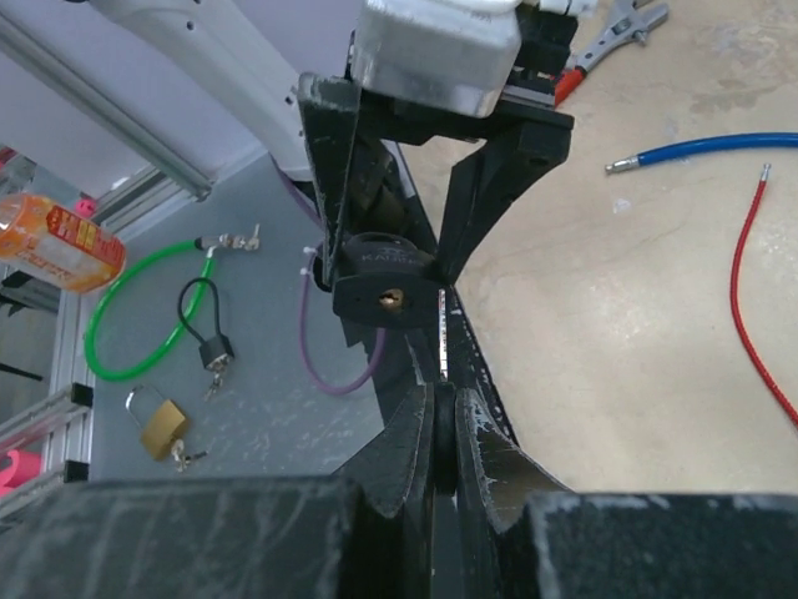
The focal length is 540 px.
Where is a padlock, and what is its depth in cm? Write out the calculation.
Pixel: (167, 424)
Opposite edges: (141, 431), (171, 400)
Apparent span = sqrt((171 - 141)**2 + (431 - 400)**2) = 43 px
Physical span ~ 5.1 cm
Distance = focal length * physical span / apparent span = 540 * 5.1 / 43 = 64.0 cm
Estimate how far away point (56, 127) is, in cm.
85.8
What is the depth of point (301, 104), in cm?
18.7
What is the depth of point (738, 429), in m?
0.399
